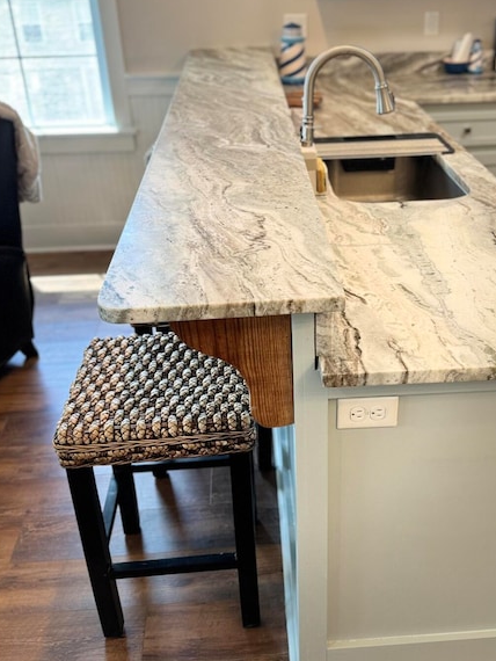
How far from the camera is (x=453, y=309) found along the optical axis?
1.27m

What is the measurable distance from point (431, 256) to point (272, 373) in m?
0.50

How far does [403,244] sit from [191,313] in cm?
68

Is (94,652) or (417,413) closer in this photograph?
(417,413)

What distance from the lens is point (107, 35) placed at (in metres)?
3.38

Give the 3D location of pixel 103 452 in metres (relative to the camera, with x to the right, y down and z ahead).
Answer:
(-0.30, 0.25, 1.47)

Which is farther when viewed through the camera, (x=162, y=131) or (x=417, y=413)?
(x=162, y=131)

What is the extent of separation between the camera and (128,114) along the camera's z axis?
3.54m

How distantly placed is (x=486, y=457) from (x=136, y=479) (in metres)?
1.26

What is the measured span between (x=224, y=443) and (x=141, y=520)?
2.47 ft

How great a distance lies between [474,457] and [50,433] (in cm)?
162

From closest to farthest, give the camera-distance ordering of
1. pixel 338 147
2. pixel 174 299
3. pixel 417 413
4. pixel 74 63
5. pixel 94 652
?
pixel 174 299 → pixel 417 413 → pixel 94 652 → pixel 338 147 → pixel 74 63

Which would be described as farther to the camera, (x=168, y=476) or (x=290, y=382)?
(x=168, y=476)

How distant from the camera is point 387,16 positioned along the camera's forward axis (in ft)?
10.9

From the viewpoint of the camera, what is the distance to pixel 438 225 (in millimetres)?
1615

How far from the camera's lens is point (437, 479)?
1.33 meters

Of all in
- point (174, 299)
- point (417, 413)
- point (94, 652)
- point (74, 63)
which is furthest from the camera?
point (74, 63)

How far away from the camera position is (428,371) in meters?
1.12

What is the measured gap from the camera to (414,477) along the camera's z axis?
1.33 m

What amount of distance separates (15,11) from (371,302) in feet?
9.49

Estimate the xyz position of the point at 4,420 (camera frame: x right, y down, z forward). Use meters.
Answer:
(-0.87, 0.32, 2.55)

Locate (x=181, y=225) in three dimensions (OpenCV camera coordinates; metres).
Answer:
(-0.12, -0.20, 1.29)

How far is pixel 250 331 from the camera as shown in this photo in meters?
1.15
